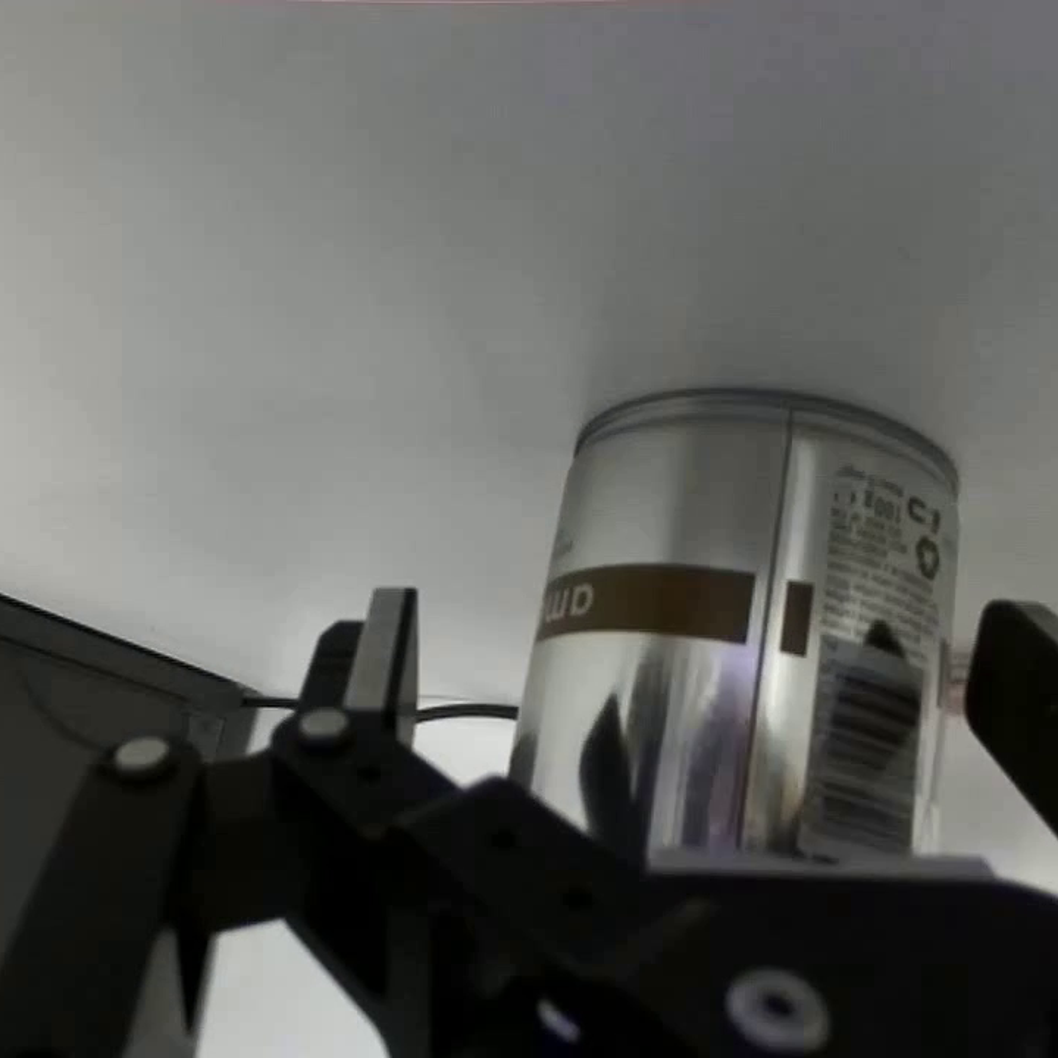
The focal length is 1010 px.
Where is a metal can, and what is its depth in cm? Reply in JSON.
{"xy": [739, 666], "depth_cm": 15.2}
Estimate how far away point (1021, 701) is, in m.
0.149
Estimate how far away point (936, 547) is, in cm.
16.9
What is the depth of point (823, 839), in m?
0.144
